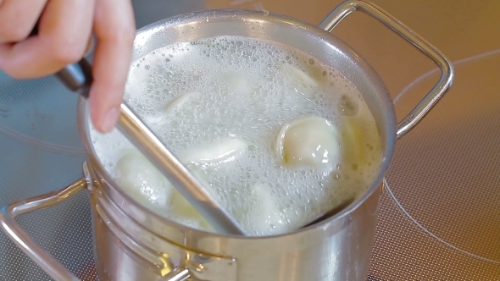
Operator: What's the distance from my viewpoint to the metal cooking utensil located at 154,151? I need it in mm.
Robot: Estimated at 471 mm.
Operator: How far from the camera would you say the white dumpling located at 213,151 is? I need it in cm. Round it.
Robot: About 55 cm from the camera.
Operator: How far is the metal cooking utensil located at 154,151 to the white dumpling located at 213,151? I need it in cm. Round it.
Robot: About 8 cm apart.
